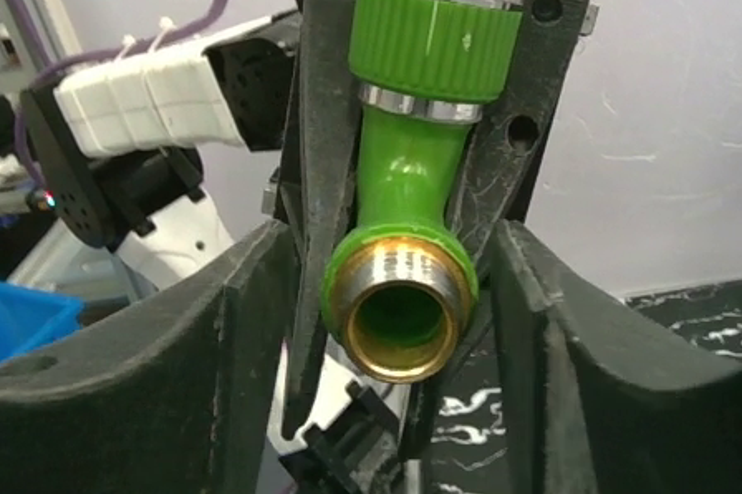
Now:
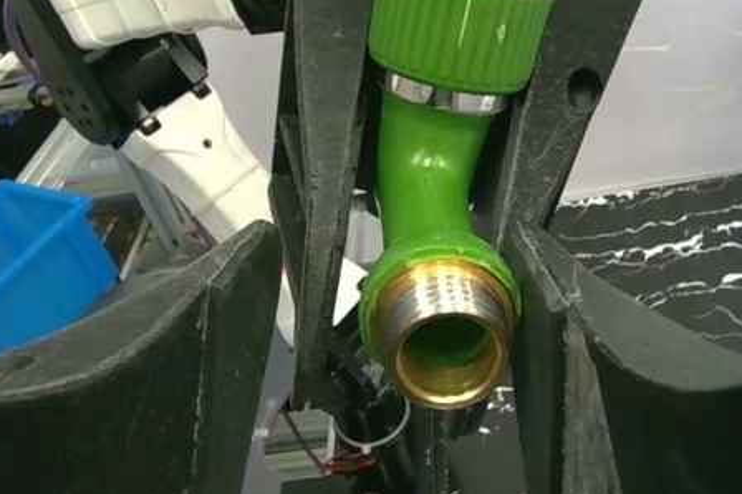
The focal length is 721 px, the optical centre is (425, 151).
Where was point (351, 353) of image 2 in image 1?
[340, 459]
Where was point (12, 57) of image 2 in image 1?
[13, 161]
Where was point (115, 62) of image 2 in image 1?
[117, 171]
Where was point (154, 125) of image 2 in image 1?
[150, 227]
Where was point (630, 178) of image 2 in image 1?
[621, 286]
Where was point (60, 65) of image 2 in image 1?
[64, 170]
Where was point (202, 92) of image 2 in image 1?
[197, 196]
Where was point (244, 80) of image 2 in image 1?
[241, 184]
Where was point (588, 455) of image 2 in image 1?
on the gripper
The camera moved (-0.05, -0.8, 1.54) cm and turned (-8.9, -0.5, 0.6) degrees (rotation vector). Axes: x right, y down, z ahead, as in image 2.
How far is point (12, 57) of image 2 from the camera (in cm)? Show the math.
Match in image 1: (13, 161)
Lens distortion: small
Corrected for the turn = (13, 161) rotated by (8.9, 0.5, -0.6) degrees = (17, 53)
Disparity in x = 17 - 12 = 5 px, too small to triangulate
Estimated depth: about 131.5 cm
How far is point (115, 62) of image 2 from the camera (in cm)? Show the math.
Match in image 1: (117, 171)
Lens distortion: small
Corrected for the turn = (117, 171) rotated by (8.9, 0.5, -0.6) degrees = (122, 62)
Disparity in x = 122 - 115 = 7 px, too small to triangulate
Estimated depth: about 46.6 cm
